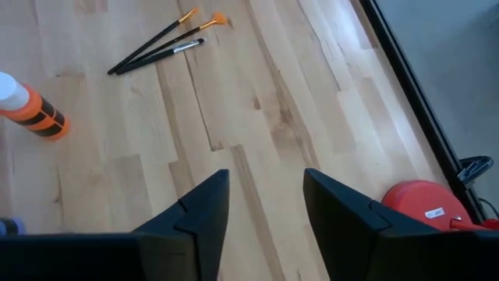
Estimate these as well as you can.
Prompt: For the orange white-capped bottle at (25, 108) to come early in a sideways sweep across the picture, which side should the sweep start on, right or left?
Response: Left

Prompt: With the camera's leftward direction counted as positive, is the sideways correction the gripper needs to line up with the white cap at (14, 94) negative or positive?
Response: Positive

Prompt: Which of right or left would make the claim 'the white cap at (14, 94) isn't on the gripper's ___' a lie, judging by the camera view?
Response: Left

Prompt: If the orange white-capped bottle at (25, 108) slid a bit rightward in the camera's view, would the room between it and the gripper become larger or smaller?
Response: Smaller

